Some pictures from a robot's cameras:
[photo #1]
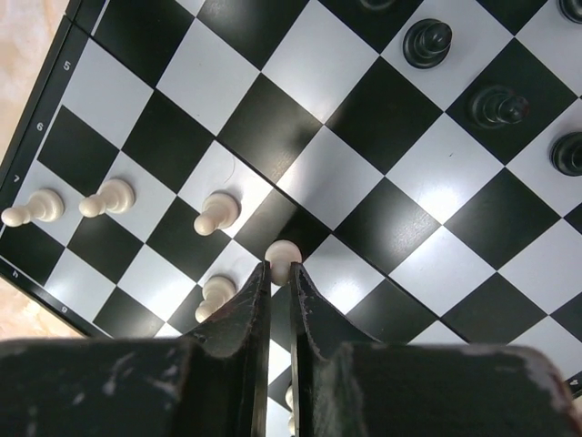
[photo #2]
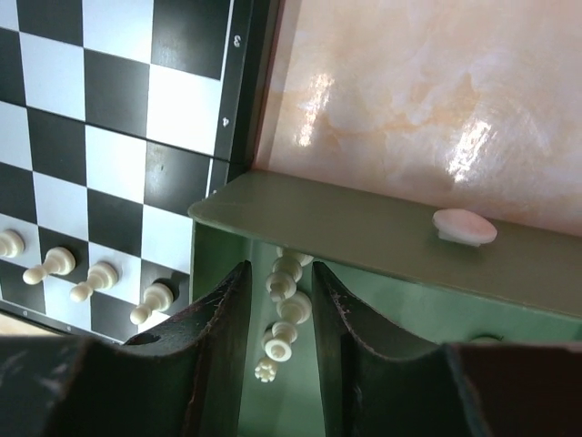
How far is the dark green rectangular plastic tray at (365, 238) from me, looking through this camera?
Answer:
4.7 inches.
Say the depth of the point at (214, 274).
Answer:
5.9 inches.
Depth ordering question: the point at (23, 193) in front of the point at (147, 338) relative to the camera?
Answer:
No.
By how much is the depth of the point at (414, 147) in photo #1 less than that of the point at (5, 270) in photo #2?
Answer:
3.0 inches.
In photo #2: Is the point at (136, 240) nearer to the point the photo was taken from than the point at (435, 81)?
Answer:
No.
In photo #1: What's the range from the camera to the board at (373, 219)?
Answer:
5.9 inches.
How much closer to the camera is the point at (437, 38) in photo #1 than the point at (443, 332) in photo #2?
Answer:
2.8 inches.
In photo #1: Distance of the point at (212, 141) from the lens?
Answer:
5.9 inches.
